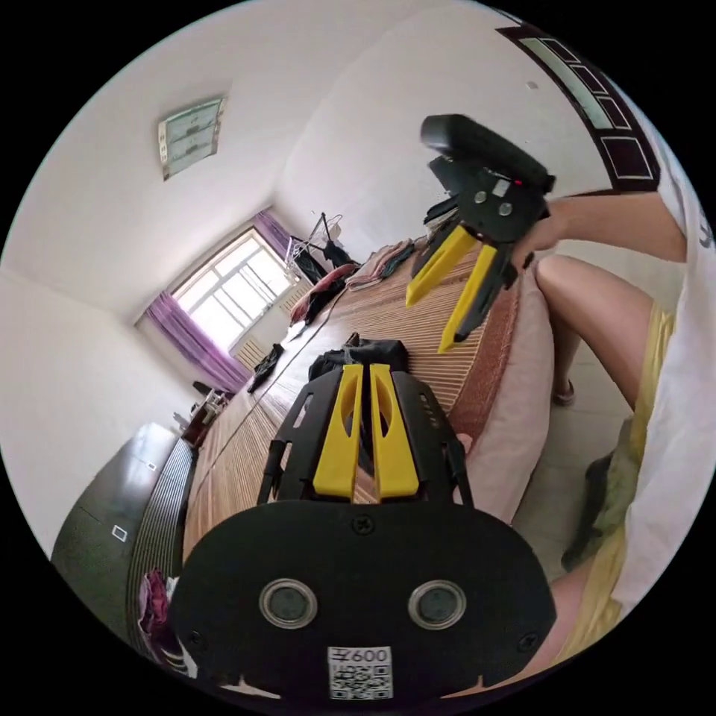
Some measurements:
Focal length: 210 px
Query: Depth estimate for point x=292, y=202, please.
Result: Close to 428 centimetres.
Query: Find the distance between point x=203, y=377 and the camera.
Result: Looks like 426 centimetres.
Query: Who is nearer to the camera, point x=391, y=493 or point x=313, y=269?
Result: Point x=391, y=493, it seems.
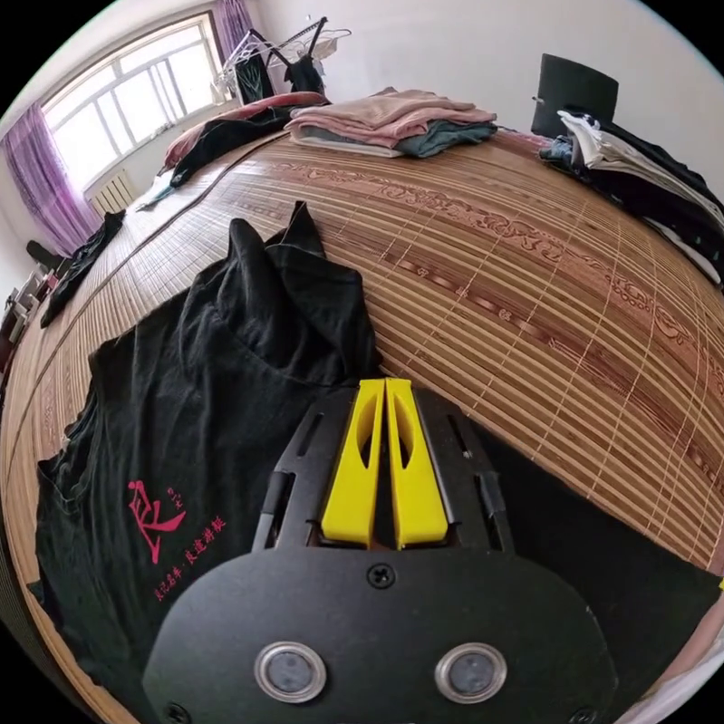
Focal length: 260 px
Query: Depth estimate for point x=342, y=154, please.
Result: Close to 54 centimetres.
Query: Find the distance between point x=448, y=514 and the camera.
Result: Looks like 6 centimetres.
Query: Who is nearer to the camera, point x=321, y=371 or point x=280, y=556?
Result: Point x=280, y=556, it seems.
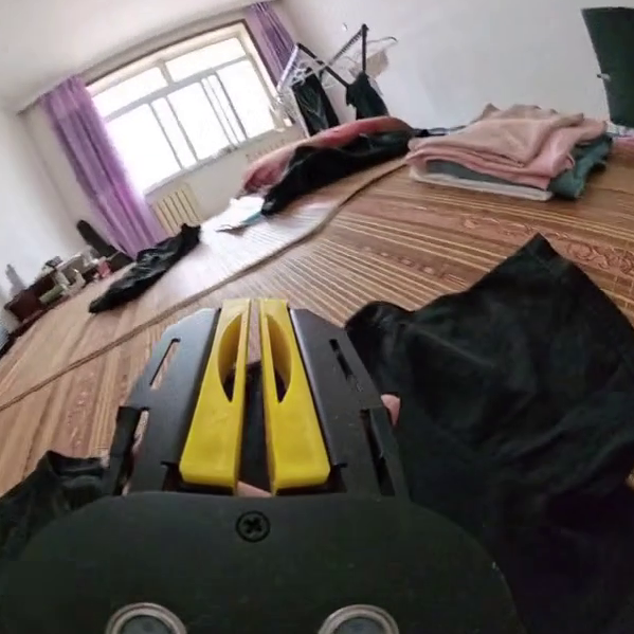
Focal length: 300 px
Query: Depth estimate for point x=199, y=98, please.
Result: Close to 382 centimetres.
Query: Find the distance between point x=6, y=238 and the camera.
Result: Looks like 180 centimetres.
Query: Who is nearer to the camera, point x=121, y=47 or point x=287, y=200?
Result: Point x=287, y=200, it seems.
